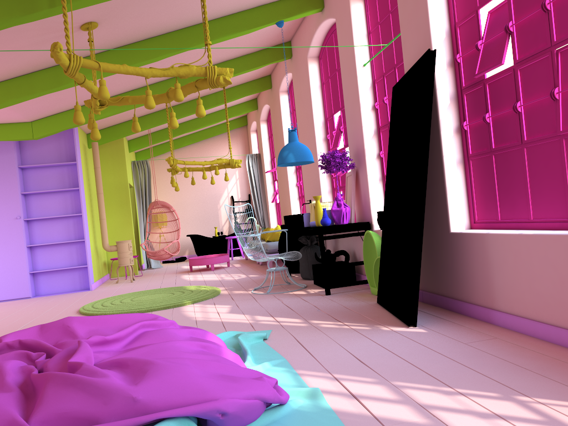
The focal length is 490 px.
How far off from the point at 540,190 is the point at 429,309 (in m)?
1.53

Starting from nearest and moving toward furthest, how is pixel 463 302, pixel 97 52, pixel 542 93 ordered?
pixel 542 93
pixel 463 302
pixel 97 52

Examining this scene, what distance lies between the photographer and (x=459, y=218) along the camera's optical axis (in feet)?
14.1

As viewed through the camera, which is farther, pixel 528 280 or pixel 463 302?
pixel 463 302

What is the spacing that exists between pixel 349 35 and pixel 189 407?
5279 millimetres

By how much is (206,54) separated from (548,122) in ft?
19.2

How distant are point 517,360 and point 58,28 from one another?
17.4ft

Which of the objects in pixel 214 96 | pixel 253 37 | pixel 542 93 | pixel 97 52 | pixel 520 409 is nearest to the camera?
pixel 520 409

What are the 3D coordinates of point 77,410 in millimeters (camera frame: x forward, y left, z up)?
(1852, 778, -723)

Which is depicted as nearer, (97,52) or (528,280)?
(528,280)

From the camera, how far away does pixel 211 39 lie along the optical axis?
21.6ft

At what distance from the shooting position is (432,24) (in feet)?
14.0

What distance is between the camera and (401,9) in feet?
15.5

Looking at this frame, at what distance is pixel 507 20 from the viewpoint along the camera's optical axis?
365cm

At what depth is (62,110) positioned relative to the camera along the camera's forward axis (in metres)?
8.03

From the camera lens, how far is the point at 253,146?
574 inches

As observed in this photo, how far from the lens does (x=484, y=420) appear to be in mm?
2186

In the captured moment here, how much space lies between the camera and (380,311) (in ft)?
15.2

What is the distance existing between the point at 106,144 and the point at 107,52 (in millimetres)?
5087

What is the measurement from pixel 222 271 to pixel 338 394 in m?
7.42

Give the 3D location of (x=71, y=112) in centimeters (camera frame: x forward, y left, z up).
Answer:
(811, 350, 175)

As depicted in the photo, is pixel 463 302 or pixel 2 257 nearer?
pixel 463 302

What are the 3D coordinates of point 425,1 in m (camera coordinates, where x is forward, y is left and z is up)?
(4.30, -1.23, 1.89)
